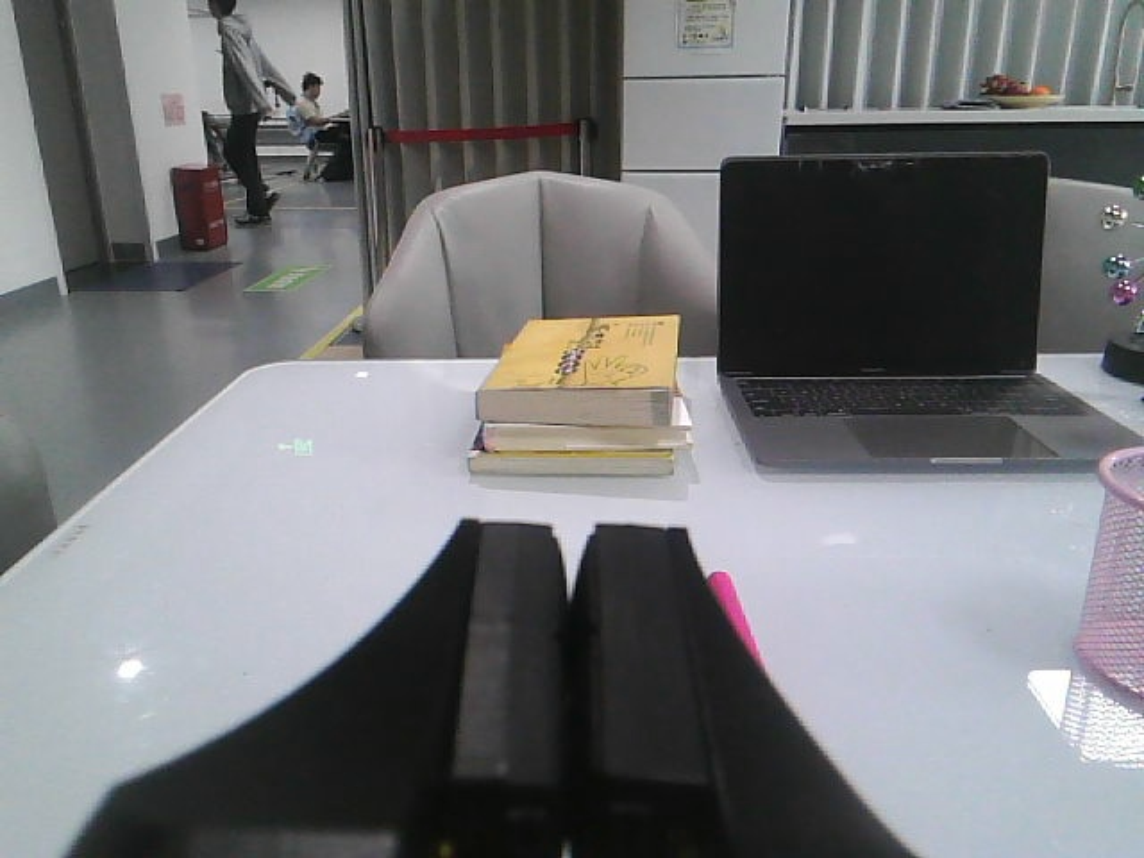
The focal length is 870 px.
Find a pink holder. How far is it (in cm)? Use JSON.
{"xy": [1110, 639], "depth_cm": 41.1}
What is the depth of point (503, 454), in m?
0.65
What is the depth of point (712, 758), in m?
0.07
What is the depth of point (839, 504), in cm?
59.9
